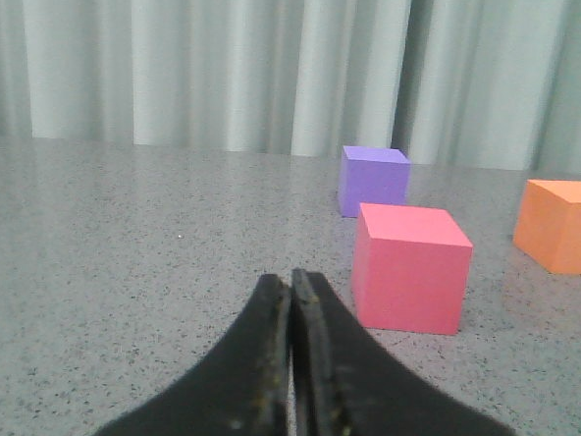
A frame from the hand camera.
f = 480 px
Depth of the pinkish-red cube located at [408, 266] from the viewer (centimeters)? 28.7 centimeters from the camera.
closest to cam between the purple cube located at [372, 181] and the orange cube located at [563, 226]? The nearer one is the orange cube.
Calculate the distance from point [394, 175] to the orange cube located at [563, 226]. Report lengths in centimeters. Around 15.0 centimeters, point to point.
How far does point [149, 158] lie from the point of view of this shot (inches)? Somewhere near 24.9 inches.
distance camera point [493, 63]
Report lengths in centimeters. Looks like 68.7 centimeters.
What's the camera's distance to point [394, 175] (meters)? It's 0.467 meters away.
